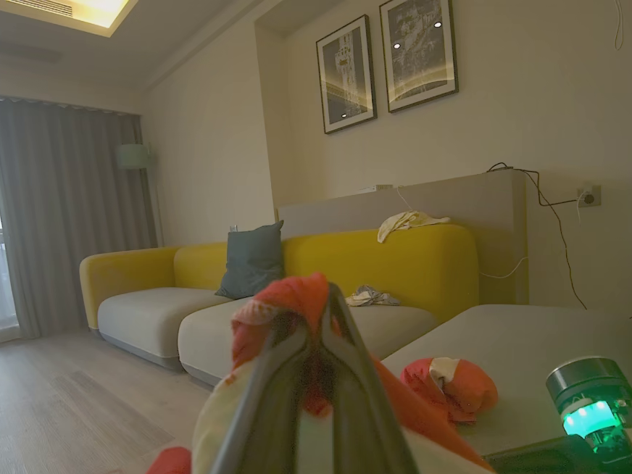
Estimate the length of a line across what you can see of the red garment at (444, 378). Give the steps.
Real size ≈ 12.0 cm
Edges: (422, 358), (481, 411)
Size in the image = √((481 - 422)² + (411 - 358)²) = 79 px
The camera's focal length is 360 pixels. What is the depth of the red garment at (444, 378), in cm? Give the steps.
Distance from the camera = focal length · real size / size in the image = 360 · 12.0 / 79 = 54.7 cm
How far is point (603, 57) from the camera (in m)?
1.419
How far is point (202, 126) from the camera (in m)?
2.859
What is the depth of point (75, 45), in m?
2.616
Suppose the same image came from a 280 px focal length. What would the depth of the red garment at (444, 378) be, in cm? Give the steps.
Distance from the camera = focal length · real size / size in the image = 280 · 12.0 / 79 = 42.5 cm
